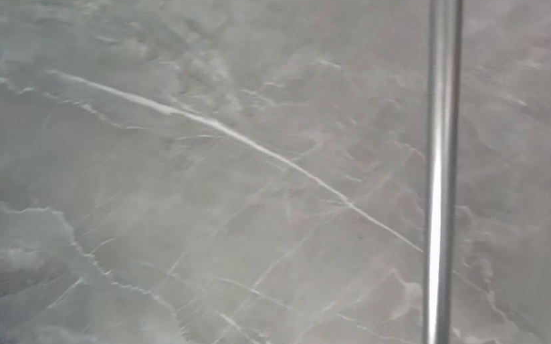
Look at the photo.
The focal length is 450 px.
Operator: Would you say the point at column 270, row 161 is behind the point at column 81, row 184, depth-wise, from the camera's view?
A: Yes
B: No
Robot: B
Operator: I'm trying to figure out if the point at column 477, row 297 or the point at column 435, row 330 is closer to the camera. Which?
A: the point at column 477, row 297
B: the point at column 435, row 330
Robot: B
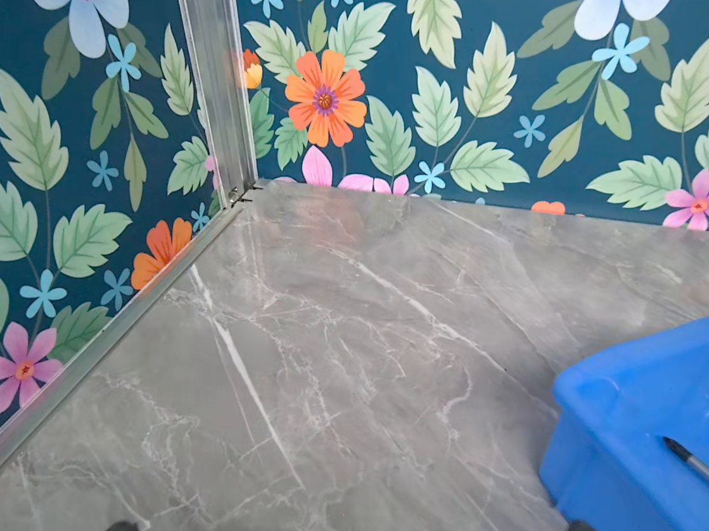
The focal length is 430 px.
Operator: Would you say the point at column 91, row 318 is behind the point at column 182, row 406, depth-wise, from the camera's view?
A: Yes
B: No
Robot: A
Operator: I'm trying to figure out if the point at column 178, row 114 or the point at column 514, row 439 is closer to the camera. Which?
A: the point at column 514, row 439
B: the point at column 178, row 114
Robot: A
